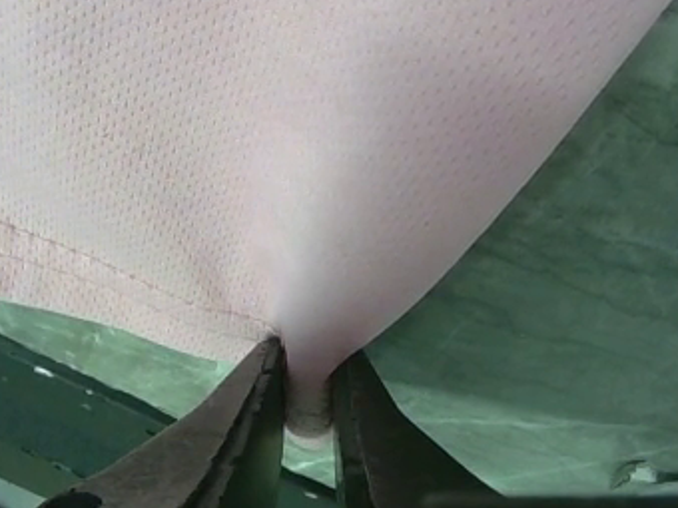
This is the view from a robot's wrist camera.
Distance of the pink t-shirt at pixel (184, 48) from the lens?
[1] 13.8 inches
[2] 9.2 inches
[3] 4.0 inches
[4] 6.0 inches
3

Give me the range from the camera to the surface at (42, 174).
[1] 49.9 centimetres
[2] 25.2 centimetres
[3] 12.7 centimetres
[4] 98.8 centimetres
3

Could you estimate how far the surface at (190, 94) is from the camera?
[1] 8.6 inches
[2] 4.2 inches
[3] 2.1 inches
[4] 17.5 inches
2

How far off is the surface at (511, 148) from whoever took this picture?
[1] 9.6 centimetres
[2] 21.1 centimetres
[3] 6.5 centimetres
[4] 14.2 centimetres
1

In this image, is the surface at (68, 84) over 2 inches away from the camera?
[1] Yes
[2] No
1

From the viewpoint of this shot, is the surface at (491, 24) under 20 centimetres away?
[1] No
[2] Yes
2

